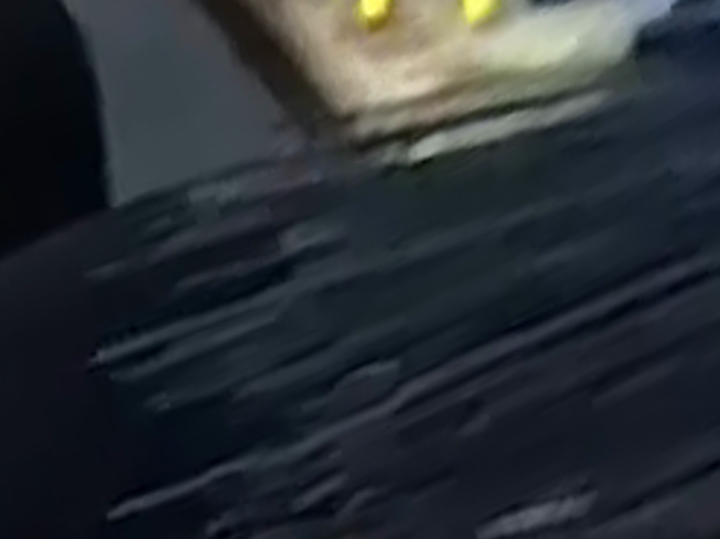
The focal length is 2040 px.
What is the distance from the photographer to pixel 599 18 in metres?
0.658

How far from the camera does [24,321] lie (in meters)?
0.773

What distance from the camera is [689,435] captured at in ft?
1.581

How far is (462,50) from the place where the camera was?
0.653 meters

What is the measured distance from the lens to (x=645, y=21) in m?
0.650

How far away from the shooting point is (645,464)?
480 mm
